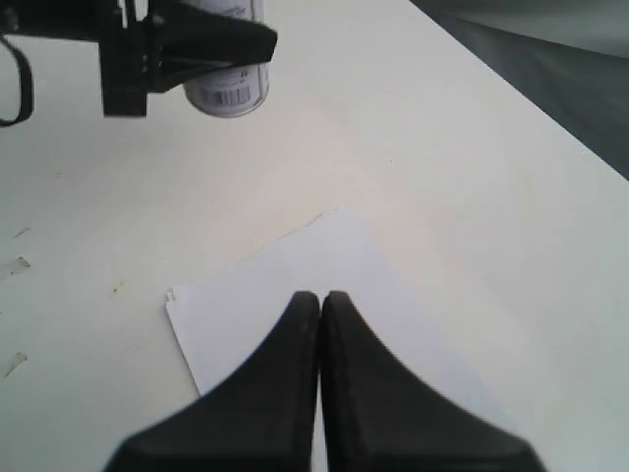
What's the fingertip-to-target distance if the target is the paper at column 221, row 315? about 38.2 centimeters
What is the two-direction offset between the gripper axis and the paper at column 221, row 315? left: 9.0 centimeters and down: 18.8 centimeters
